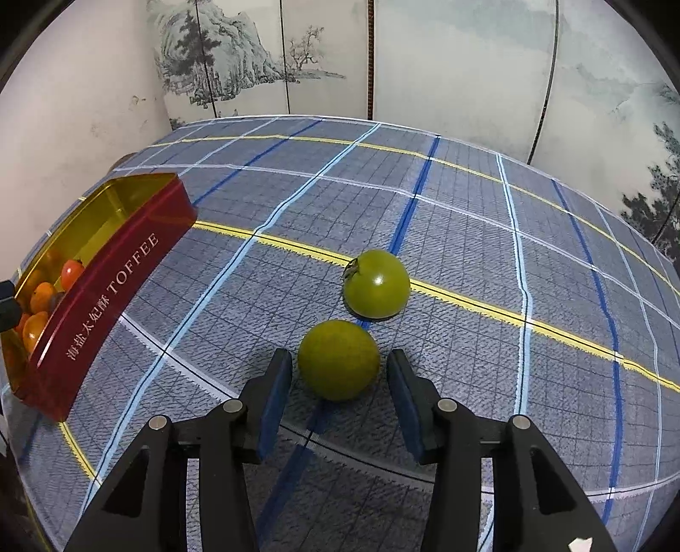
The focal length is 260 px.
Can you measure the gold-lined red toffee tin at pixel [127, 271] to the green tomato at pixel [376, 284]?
approximately 0.182 m
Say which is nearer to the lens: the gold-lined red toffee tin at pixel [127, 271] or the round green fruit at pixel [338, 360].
the round green fruit
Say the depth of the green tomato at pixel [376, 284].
approximately 0.128 m
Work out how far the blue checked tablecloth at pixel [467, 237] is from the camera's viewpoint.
approximately 0.193 m
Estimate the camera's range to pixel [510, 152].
approximately 0.548 m
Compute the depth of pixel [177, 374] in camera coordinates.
approximately 0.126 m
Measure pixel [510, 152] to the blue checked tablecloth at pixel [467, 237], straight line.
approximately 0.628 m
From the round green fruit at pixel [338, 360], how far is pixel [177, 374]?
approximately 0.100 m
